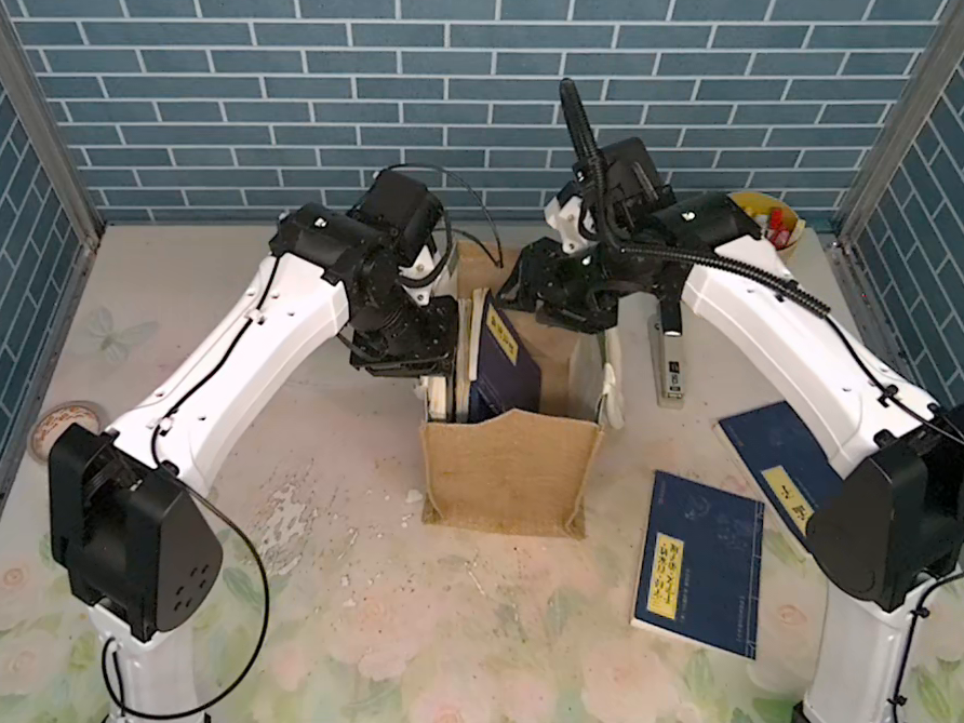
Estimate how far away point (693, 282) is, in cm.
60.1
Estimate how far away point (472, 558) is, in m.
0.90
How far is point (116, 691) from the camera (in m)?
0.59
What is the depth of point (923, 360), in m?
1.10
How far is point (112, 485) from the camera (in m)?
0.53
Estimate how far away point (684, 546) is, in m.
0.90
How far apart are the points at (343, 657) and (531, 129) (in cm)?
72.4
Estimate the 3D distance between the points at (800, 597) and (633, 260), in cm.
50.6
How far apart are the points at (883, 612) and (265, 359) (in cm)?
45.0
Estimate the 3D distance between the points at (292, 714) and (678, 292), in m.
0.57
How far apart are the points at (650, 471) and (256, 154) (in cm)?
69.9
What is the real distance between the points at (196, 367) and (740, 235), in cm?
40.8
